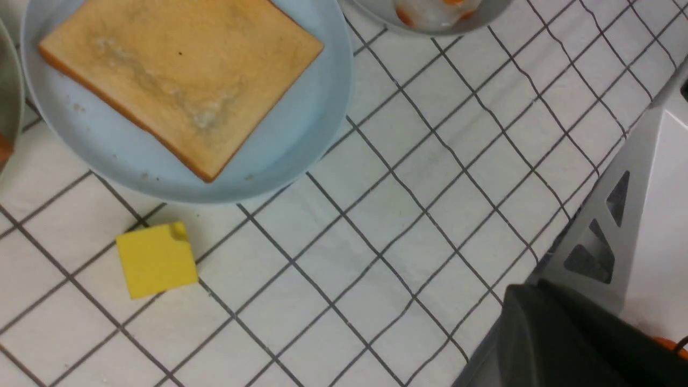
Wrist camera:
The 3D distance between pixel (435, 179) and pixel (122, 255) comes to 8.4 in.
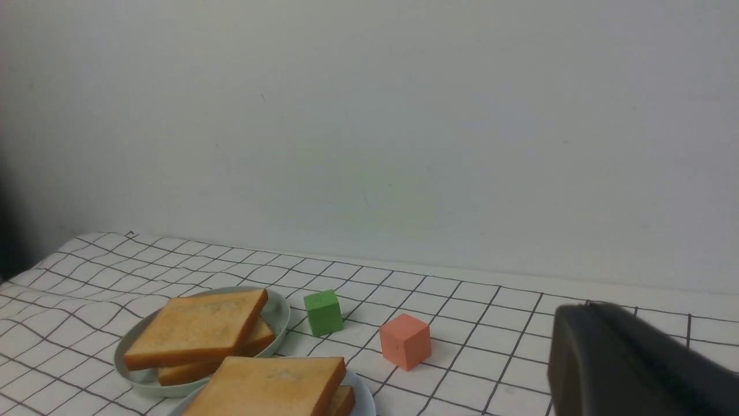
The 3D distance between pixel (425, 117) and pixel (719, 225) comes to 13.0 in.
